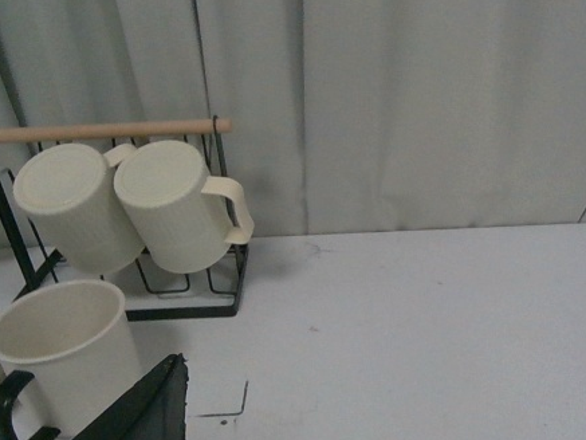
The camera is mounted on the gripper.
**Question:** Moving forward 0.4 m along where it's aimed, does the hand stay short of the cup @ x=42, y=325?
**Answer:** No.

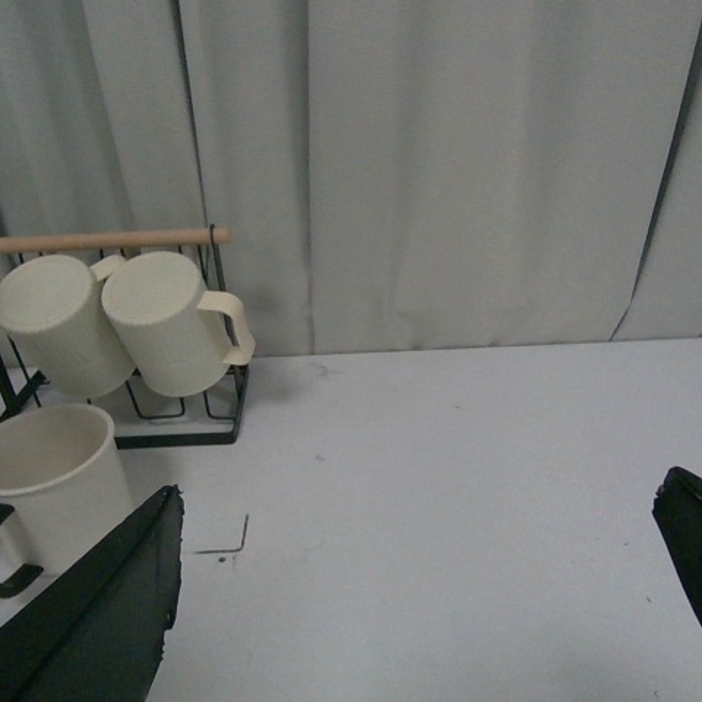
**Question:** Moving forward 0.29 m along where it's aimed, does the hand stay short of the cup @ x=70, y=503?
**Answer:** No.

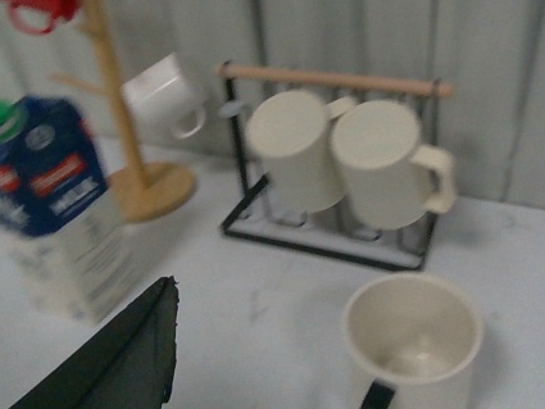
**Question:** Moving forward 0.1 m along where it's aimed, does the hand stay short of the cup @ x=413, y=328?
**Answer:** Yes.

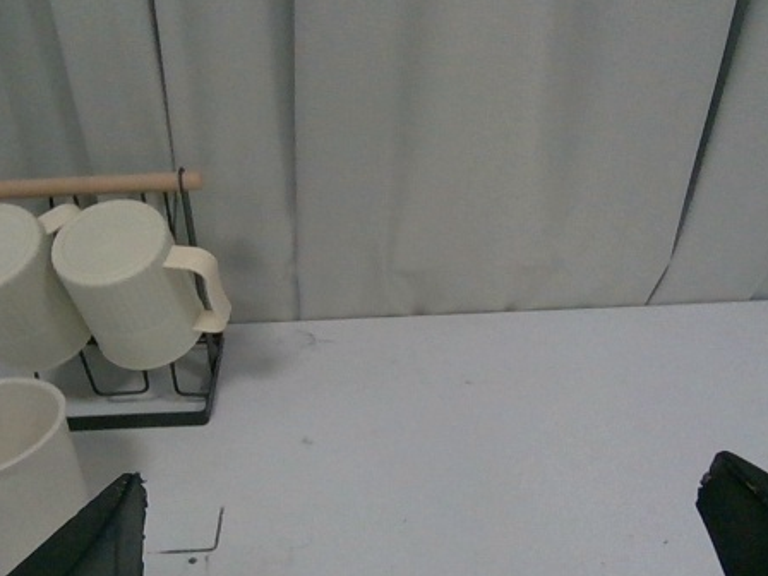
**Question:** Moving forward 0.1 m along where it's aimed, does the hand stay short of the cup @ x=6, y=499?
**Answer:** Yes.

